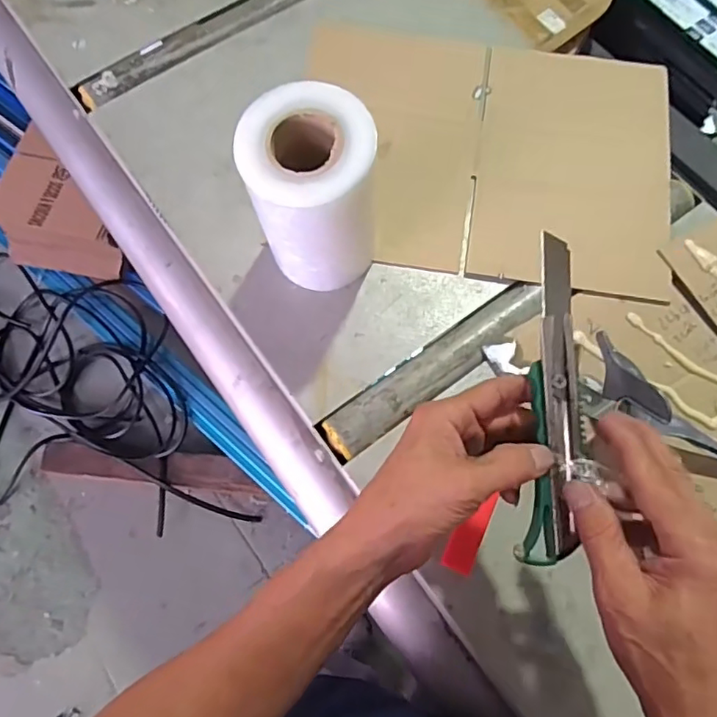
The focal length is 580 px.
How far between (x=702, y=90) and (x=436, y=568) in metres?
1.458

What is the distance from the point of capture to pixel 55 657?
131.4 centimetres

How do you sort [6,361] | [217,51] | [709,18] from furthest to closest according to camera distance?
[6,361]
[709,18]
[217,51]

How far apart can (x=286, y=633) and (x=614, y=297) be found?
0.422m

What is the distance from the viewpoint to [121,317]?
1484mm

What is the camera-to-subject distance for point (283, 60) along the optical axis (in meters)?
0.660

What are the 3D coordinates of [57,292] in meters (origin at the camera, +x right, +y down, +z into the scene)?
(-0.791, -0.175, 1.518)

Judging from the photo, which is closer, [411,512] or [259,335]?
[411,512]

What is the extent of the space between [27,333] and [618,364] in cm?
157.9

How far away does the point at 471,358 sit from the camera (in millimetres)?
530

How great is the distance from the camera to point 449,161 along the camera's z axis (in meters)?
0.607

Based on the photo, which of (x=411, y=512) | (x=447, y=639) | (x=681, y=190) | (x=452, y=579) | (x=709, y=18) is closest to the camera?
(x=411, y=512)

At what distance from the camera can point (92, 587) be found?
1.378 metres

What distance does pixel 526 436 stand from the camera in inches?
14.56

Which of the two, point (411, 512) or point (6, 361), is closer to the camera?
point (411, 512)

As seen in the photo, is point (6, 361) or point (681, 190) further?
point (6, 361)

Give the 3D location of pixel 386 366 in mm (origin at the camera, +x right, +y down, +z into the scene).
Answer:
(26, 7, 531)

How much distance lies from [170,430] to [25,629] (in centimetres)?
55.6

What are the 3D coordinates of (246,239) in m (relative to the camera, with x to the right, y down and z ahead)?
(-0.111, -0.118, 0.573)

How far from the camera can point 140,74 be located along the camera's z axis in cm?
64.7

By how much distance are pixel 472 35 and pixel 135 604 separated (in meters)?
1.348

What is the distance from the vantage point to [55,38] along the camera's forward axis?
2.189 ft

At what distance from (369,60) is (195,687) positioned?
0.621 metres
